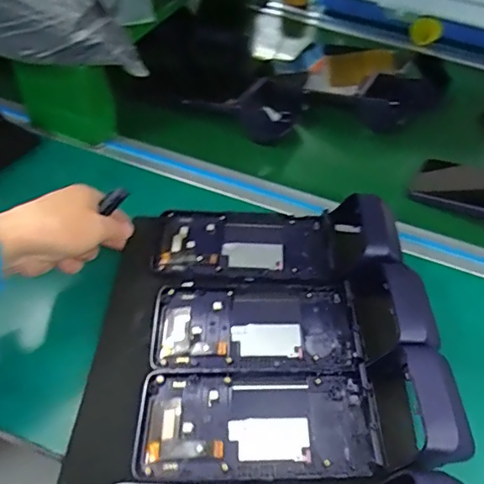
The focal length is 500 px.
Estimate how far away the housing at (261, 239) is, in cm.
46.6
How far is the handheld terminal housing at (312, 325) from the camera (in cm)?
40.6
